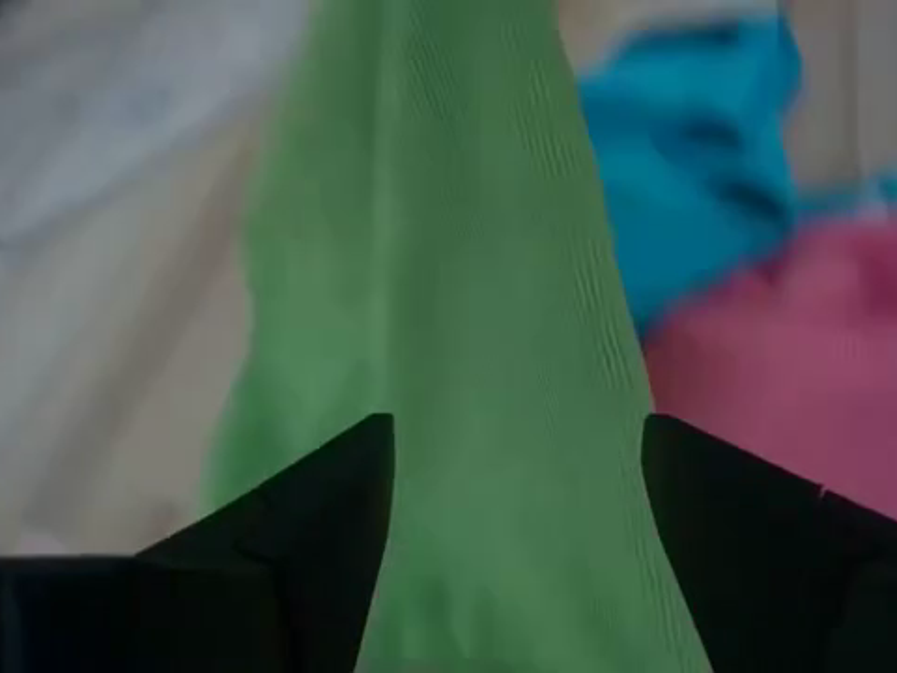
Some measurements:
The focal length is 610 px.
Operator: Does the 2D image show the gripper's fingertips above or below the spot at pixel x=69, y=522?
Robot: Above
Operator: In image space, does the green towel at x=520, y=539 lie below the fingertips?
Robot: Yes
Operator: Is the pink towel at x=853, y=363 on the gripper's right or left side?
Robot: Right
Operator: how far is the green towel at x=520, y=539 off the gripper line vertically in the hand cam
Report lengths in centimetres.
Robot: 7.5 cm down
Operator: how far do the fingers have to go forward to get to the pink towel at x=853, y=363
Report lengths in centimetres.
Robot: Approximately 5.6 cm
